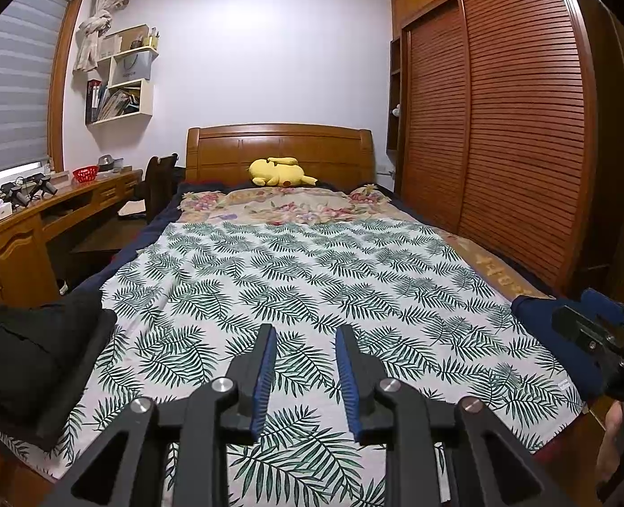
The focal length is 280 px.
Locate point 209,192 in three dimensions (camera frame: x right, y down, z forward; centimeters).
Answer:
(-67.7, -41.0, 170.4)

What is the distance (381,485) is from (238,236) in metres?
0.99

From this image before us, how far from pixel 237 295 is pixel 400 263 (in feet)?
1.73

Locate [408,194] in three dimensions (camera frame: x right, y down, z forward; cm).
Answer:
(66.0, -40.5, 178.5)

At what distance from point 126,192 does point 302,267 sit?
64.26 inches

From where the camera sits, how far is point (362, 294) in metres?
0.72

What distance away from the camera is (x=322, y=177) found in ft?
6.68

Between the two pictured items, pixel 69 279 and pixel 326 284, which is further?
pixel 69 279

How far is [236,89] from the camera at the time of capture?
1.82 m

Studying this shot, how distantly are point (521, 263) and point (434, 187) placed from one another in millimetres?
747

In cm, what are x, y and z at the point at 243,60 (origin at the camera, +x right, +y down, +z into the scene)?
(-52.5, -152.6, 173.1)

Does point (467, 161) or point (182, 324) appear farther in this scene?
point (467, 161)

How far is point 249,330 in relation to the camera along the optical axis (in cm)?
55.1

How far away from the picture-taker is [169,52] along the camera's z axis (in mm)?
1557

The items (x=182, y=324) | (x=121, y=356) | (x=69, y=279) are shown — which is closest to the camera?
(x=121, y=356)

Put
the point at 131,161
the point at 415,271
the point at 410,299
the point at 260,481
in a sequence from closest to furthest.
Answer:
the point at 260,481, the point at 410,299, the point at 415,271, the point at 131,161

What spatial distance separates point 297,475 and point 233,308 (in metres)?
0.43

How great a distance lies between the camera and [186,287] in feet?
2.23

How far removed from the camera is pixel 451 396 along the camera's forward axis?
373mm

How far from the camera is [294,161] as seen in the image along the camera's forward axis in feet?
6.20

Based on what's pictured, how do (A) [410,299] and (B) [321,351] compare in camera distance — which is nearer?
(B) [321,351]

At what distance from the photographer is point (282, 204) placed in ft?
5.34

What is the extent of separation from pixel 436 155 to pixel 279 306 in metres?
1.31
